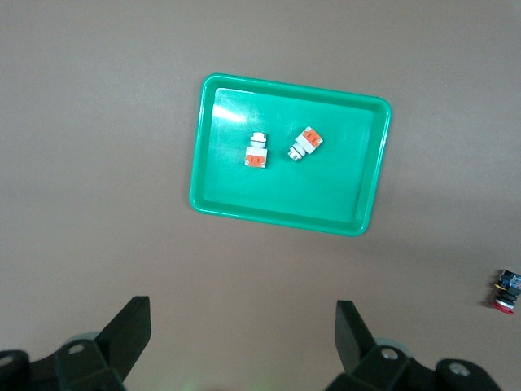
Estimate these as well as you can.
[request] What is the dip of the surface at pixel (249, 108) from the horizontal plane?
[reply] around 1°
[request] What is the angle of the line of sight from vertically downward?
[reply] around 10°
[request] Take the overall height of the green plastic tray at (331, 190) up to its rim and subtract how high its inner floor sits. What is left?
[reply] around 0.9 inches
